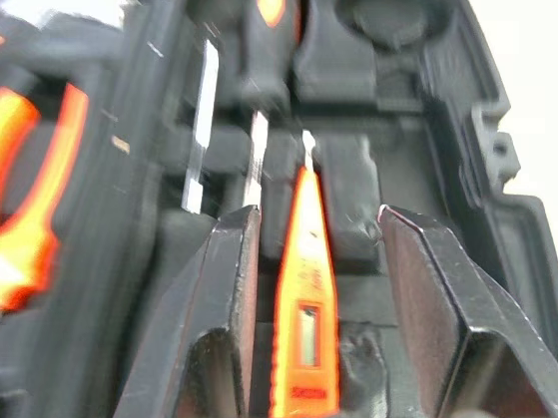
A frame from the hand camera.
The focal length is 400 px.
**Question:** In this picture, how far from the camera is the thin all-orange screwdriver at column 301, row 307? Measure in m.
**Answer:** about 0.121 m

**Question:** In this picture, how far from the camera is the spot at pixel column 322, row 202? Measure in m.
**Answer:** about 0.146 m

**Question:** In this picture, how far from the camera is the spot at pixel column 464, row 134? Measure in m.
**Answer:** about 0.150 m

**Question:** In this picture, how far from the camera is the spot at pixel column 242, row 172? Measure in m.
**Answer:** about 0.153 m

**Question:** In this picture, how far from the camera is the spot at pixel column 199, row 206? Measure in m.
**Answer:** about 0.149 m

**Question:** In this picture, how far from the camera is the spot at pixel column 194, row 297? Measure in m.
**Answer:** about 0.085 m

